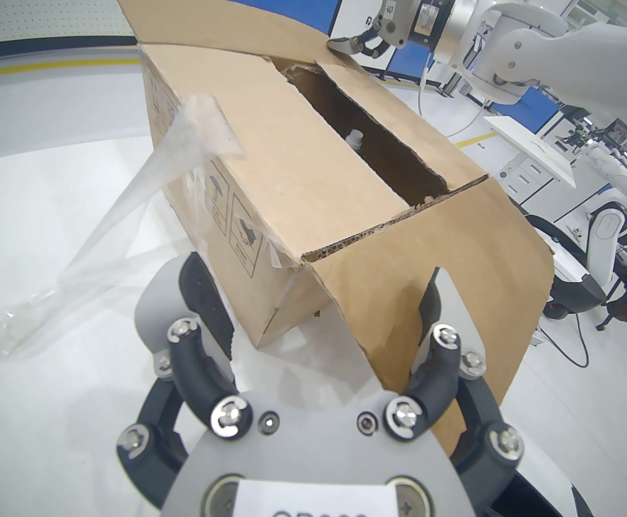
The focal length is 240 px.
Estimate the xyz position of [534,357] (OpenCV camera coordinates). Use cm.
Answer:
(126.9, 58.7, 129.8)

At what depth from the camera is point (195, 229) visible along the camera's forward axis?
0.786ft

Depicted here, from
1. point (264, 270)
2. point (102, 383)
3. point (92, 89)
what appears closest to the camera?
point (264, 270)

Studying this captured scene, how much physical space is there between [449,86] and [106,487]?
701.8 centimetres

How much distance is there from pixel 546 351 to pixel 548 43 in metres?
1.84

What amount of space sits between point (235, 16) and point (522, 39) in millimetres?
322

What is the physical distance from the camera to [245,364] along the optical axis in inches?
8.82

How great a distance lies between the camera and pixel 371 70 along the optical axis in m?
3.32

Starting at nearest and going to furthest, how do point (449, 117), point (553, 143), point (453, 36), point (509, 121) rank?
point (453, 36)
point (509, 121)
point (553, 143)
point (449, 117)

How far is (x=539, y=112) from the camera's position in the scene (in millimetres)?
4829

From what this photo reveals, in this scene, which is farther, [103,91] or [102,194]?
[103,91]

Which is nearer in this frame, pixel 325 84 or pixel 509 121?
pixel 325 84

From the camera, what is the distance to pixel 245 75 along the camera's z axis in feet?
0.64

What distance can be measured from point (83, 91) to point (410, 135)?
191.7 cm

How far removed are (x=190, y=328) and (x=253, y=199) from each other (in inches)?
3.00

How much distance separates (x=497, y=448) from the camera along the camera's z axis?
6.3cm

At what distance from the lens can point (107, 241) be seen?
0.24 metres

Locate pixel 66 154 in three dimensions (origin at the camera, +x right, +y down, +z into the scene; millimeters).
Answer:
(-320, -130, 271)

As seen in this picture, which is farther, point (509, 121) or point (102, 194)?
point (509, 121)

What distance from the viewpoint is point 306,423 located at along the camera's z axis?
61mm

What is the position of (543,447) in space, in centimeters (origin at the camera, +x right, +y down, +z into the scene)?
(108.9, 92.6, 99.8)

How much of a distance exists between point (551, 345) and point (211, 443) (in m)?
2.10

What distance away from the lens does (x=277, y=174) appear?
14.6 cm
